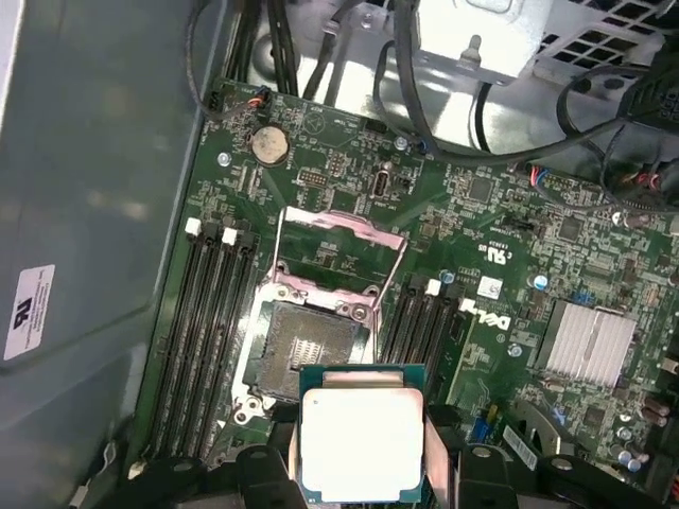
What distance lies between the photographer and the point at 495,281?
0.250 m

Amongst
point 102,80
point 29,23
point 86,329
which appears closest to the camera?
point 29,23

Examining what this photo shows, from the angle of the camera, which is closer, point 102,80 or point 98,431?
point 102,80

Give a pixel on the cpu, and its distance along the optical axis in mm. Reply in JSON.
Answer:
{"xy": [361, 439], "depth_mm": 143}

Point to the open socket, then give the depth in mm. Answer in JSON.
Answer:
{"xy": [313, 351], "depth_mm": 250}

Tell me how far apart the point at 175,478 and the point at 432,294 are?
6.63 inches

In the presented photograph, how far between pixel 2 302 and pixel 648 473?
347mm

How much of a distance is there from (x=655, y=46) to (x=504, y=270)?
0.134m

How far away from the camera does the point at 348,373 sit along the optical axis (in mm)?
147

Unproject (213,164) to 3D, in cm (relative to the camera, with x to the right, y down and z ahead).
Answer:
(-7.3, -5.5, 24.2)

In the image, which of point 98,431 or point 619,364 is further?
point 619,364

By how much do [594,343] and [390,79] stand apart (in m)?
0.196

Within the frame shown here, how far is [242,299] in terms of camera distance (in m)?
0.248

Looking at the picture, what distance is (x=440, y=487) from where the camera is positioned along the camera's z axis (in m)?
0.116

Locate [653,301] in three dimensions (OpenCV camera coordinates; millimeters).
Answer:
(191, 26, 253)

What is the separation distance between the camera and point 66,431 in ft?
0.610

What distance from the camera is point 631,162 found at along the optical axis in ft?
0.842

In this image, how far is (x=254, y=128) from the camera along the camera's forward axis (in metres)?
0.240

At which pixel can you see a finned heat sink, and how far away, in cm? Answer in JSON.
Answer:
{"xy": [584, 344], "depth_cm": 24.2}

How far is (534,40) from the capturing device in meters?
0.157
